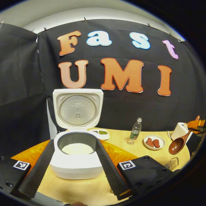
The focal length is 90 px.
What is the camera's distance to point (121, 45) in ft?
2.09

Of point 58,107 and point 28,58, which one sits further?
point 28,58

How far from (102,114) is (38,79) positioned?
0.79m

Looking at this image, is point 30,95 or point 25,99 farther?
point 30,95

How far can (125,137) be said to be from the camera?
2.237 ft

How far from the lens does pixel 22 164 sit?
41 mm

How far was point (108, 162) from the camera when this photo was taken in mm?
84

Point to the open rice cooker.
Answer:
[76, 160]

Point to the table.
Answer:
[76,189]

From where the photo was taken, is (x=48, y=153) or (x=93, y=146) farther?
(x=93, y=146)

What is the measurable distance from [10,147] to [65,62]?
3.537 feet

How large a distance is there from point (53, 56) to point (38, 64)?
0.22 m

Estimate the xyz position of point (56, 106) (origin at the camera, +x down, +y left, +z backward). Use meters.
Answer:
(0.020, 0.224, -0.396)

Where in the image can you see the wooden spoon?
(178,144)

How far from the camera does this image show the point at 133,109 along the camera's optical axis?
2.486ft

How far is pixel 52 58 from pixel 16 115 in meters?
0.80

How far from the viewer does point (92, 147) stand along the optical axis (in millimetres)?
464

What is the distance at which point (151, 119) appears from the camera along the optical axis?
0.73 meters

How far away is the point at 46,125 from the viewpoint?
0.98m

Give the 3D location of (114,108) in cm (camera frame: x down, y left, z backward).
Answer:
(5.1, -10.5, -79.1)
